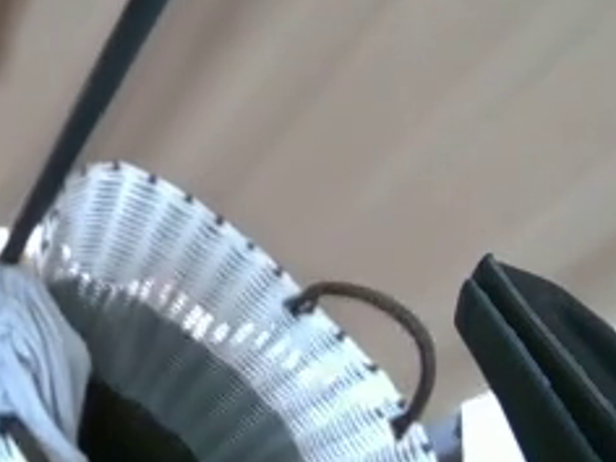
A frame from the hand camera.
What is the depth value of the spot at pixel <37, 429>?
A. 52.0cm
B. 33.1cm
A.

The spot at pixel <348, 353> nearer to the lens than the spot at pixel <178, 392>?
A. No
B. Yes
B.

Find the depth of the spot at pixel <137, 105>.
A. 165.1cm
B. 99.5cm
B.

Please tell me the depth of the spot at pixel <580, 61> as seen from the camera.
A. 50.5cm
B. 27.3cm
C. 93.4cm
C.

